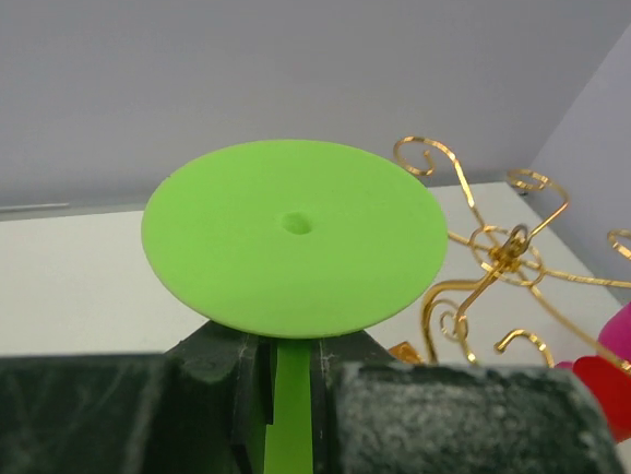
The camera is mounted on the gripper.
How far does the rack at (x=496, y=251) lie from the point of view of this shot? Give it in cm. approximately 31.6 cm
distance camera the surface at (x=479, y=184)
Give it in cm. approximately 102.7 cm
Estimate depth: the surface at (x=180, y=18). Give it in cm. approximately 53.0 cm
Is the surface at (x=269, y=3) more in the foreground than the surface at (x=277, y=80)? yes
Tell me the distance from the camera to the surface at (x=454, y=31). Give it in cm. approximately 68.0 cm
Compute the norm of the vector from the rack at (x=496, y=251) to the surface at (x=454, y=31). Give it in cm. approximately 50.8 cm
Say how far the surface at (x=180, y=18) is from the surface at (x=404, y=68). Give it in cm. approximately 36.2 cm
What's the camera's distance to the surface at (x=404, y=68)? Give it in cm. approximately 70.5 cm
